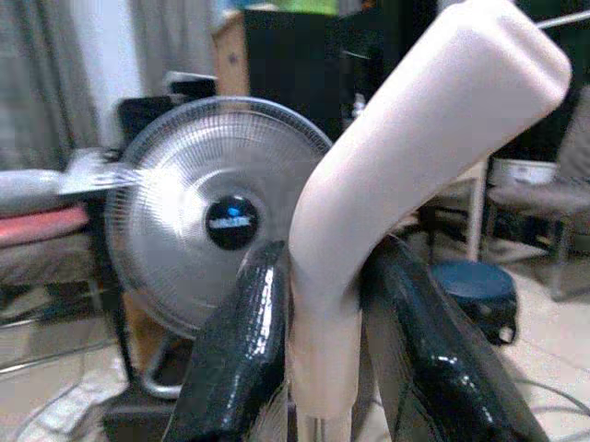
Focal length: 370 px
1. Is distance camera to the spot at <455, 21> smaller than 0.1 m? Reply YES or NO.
YES
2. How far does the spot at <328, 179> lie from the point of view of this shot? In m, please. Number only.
0.075
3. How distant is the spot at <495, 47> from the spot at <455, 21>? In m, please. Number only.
0.008
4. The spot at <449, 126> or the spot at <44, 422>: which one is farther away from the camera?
spot at <44, 422>
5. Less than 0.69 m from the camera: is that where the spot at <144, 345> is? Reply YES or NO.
NO
